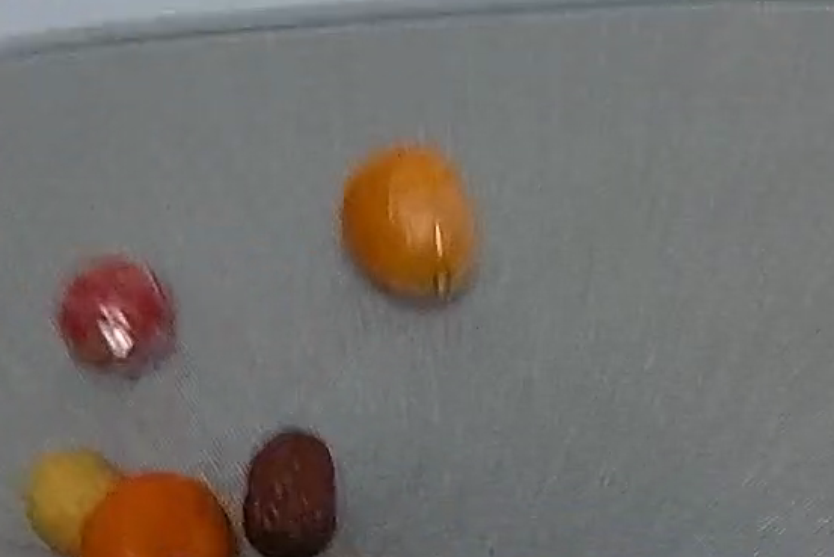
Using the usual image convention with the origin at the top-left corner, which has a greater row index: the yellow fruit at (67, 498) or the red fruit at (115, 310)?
the yellow fruit
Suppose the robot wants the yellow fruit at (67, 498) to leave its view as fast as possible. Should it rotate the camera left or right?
right
